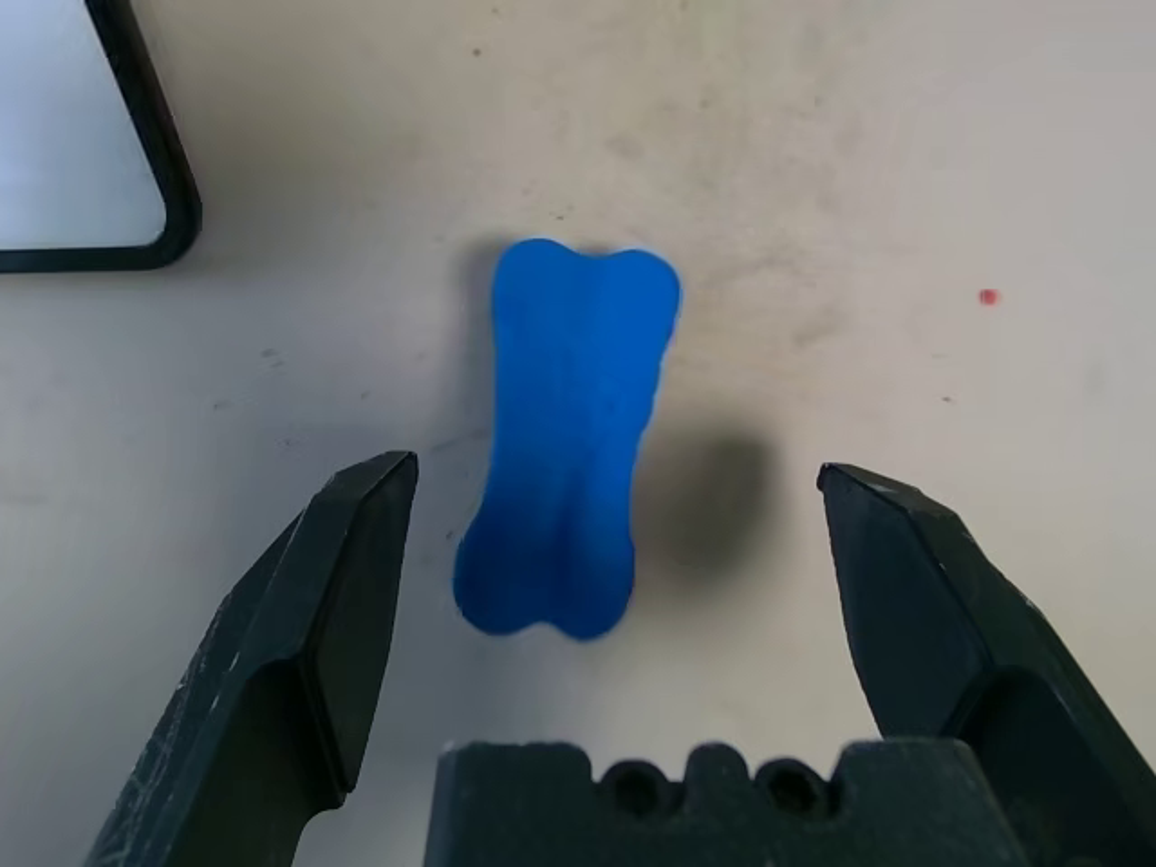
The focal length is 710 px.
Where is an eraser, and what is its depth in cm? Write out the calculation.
Location: (566, 438)
Opposite edges: (542, 622), (591, 254)
Size in pixels = sqrt((591 - 542)^2 + (622 - 254)^2) = 371 px
Actual size ≈ 7.0 cm
Distance from the camera = focal length * actual size / size in pixels = 710 * 7.0 / 371 = 13.4 cm
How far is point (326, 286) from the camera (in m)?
0.14
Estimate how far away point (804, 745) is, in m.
0.14
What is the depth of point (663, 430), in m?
0.14
